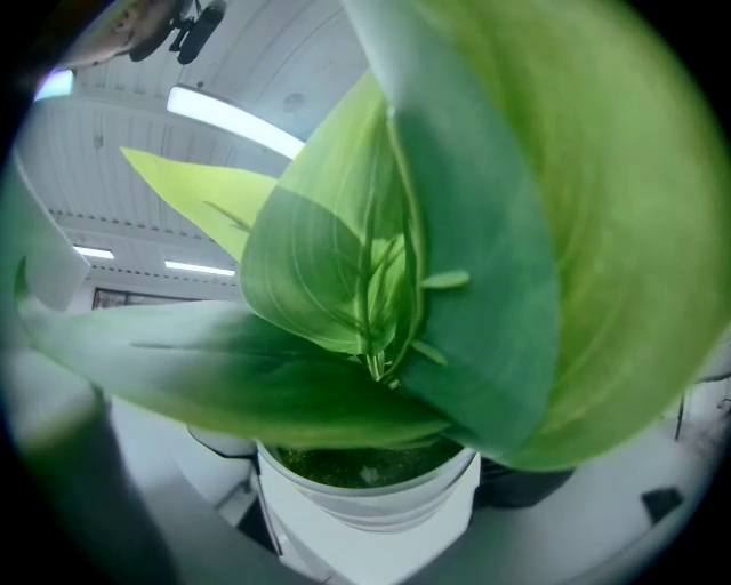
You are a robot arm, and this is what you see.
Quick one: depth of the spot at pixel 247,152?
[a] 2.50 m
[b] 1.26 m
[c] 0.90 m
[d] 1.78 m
b

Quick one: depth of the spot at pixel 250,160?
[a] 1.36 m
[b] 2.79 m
a

